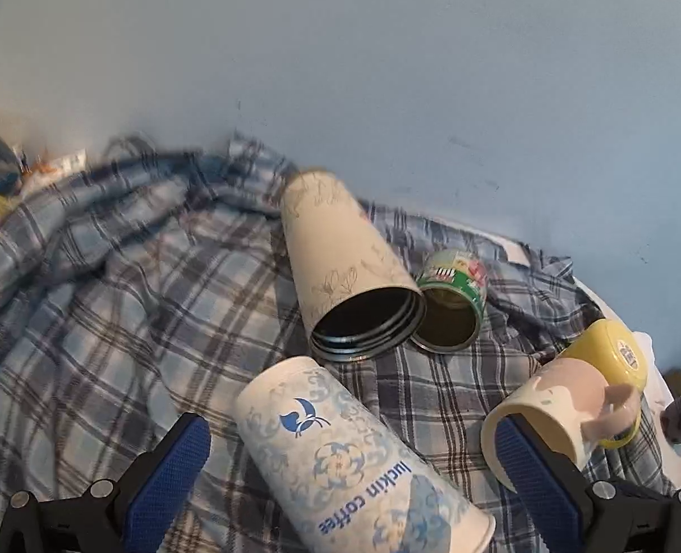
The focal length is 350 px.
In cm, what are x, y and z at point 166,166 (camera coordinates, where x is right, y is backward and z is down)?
(-18.1, -31.6, -11.9)

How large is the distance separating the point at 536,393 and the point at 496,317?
13.2cm

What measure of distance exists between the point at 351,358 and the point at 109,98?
39.7cm

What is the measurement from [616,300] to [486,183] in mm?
510

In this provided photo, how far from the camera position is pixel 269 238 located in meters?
0.329

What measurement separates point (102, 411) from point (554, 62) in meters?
0.545

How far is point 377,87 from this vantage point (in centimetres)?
33.3

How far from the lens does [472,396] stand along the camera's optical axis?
0.263 m

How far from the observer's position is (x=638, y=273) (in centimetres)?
54.8

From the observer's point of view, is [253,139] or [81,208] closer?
[81,208]

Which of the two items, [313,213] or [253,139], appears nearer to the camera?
[313,213]

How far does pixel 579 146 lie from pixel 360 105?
304 millimetres

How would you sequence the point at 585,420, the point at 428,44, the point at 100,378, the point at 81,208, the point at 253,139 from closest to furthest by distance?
the point at 585,420 → the point at 100,378 → the point at 81,208 → the point at 428,44 → the point at 253,139

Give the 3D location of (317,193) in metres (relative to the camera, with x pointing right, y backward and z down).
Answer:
(-0.020, -0.285, -0.070)

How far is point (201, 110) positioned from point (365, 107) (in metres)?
0.183

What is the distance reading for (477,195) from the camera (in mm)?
436

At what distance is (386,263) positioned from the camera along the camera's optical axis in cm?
22.2

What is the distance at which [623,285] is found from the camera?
0.573 m

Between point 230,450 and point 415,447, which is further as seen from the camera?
point 415,447

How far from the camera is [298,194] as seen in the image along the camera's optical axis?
0.962ft

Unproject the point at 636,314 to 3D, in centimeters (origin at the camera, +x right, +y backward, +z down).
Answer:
(77.2, -65.2, 7.2)

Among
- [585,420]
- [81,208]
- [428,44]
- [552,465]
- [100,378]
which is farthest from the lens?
[428,44]

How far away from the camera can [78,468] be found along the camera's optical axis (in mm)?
143
